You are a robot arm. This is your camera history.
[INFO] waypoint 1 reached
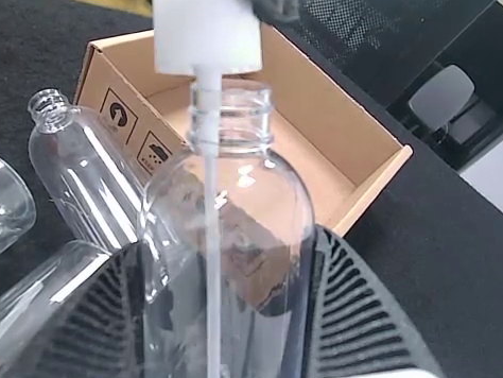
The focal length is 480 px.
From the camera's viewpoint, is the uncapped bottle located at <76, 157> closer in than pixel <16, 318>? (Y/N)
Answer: N
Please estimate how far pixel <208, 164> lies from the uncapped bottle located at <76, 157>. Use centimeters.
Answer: ~13.9 cm
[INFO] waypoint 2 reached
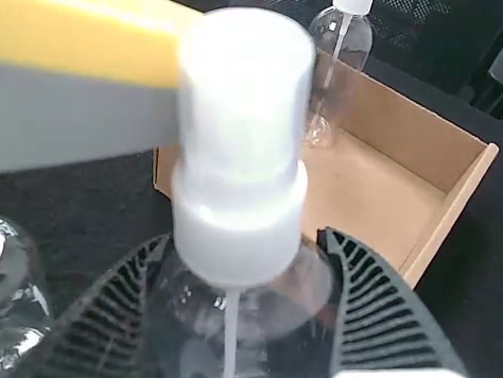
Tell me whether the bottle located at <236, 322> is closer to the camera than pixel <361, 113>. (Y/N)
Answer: Y
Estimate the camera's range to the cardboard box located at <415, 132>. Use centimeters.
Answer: It's roughly 32.5 cm from the lens.
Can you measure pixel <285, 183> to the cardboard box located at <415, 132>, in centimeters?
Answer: I'd say 26.3 cm.
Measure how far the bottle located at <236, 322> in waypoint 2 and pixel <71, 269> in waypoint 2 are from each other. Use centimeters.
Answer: Looks like 17.4 cm.
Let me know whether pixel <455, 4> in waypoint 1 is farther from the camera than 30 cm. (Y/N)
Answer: Y
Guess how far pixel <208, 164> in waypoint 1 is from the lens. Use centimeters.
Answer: Roughly 10.6 cm.
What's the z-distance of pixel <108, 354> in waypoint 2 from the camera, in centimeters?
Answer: About 9.5 cm.
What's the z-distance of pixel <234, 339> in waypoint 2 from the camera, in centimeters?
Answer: About 9.9 cm from the camera.
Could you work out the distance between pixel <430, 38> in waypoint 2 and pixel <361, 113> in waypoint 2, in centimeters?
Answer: Around 32.7 cm, point to point.
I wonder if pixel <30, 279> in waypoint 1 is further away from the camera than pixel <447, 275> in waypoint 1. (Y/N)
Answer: N
